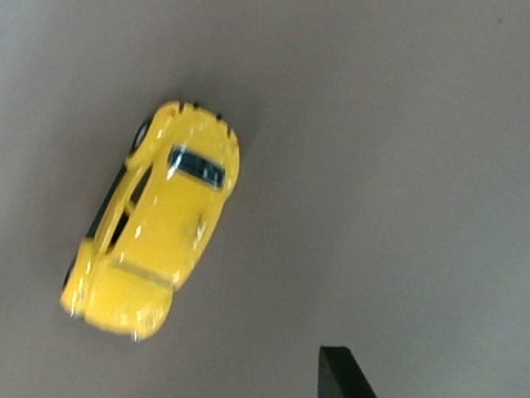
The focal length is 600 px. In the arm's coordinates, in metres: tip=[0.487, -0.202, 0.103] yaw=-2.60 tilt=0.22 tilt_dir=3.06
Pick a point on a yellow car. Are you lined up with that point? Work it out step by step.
Yellow car: at (149, 234)
Spot straight below the gripper: (121, 249)
Error right in the image: about 0.011 m
Error up in the image: about 0.005 m
Image right, in the arm's axes = (cos(yaw), sin(yaw)) = (cos(-2.60), sin(-2.60)) = (-0.857, -0.516)
Image up, in the arm's axes = (-sin(yaw), cos(yaw)) = (0.516, -0.857)
Move = error right * image right + error up * image up = 0.011 * (-0.857, -0.516) + 0.005 * (0.516, -0.857) = (-0.007, -0.010) m
Goal = tip + move = (0.487, -0.202) + (-0.007, -0.010) = (0.480, -0.212) m
Distance to move = sqrt((-0.007)^2 + (-0.010)^2) = 0.012 m
Lined up (within 0.02 m)? 0.012 < 0.02, so yes
